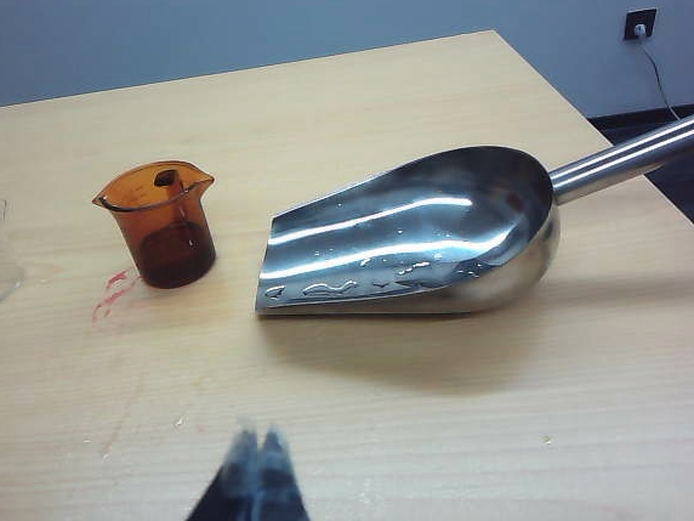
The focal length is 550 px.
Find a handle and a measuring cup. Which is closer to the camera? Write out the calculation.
Handle: pixel (641, 156), depth ~ 27.7 cm
Measuring cup: pixel (164, 217), depth ~ 32.3 cm
Compare the depths: 27.7 < 32.3
Closer: handle
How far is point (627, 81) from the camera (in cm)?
192.0
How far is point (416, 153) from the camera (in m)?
0.45
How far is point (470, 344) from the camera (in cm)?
27.5
